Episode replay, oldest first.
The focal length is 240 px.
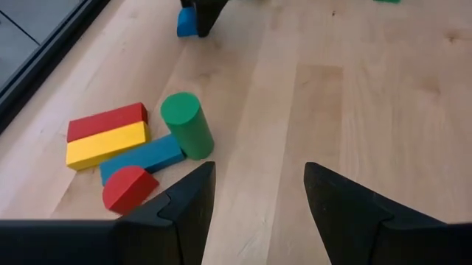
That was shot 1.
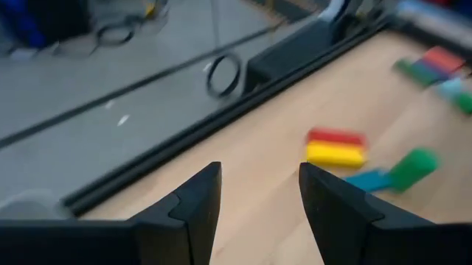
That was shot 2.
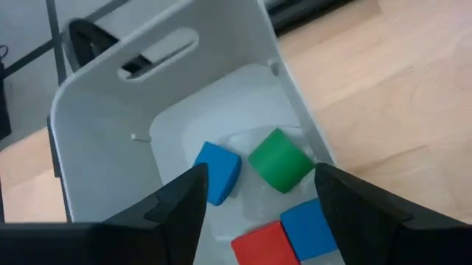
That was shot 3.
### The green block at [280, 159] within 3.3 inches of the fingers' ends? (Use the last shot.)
yes

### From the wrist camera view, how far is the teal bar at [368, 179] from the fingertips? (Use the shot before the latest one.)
9.6 inches

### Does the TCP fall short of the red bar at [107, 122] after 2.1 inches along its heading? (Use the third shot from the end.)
yes

